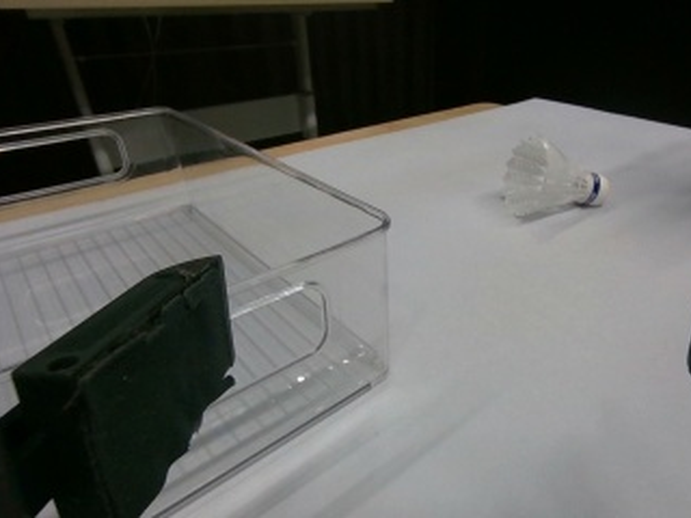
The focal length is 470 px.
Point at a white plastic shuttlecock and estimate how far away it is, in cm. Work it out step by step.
Location: (545, 180)
Edges: (548, 143), (558, 207)
Span in pixels = √((558 - 548)² + (207 - 143)²) = 65 px
True span ≈ 4.9 cm
Depth = focal length × true span / span in pixels = 470 × 4.9 / 65 = 35.4 cm
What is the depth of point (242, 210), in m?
0.289
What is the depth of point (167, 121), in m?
0.329
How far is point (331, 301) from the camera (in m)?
0.169
